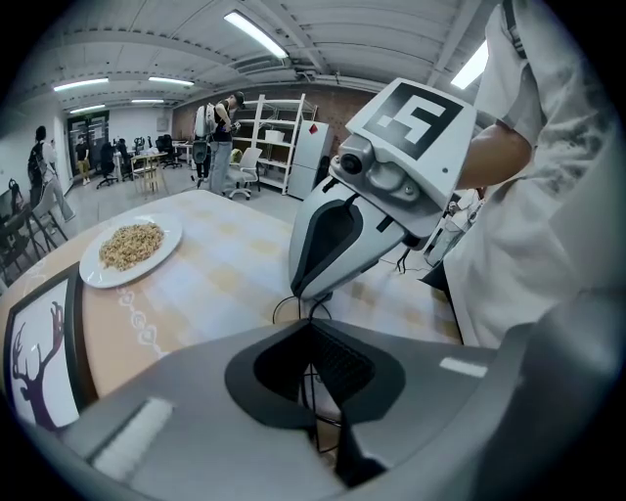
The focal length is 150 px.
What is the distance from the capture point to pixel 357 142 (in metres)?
0.11

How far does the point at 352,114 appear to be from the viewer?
2.32 m

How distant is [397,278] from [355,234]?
150 mm

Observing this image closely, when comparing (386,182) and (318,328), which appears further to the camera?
(386,182)

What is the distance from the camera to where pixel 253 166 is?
7.478 ft

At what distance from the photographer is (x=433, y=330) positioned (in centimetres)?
14.0

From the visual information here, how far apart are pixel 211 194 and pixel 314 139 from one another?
2.75m

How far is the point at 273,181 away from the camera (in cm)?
306.8

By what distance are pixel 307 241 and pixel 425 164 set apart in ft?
0.38

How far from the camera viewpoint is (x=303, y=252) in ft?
0.45

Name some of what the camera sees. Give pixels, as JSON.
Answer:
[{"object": "wire-rimmed glasses", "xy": [311, 391]}]

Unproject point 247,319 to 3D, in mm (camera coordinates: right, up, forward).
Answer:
(-51, -63, 114)

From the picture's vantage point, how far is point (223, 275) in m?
0.14

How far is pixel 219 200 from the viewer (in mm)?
286

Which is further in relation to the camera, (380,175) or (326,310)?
(326,310)

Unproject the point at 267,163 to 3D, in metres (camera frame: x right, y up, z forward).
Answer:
(-0.880, 1.849, 2.963)

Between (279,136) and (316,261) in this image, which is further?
(279,136)

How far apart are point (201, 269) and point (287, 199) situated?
2909 millimetres
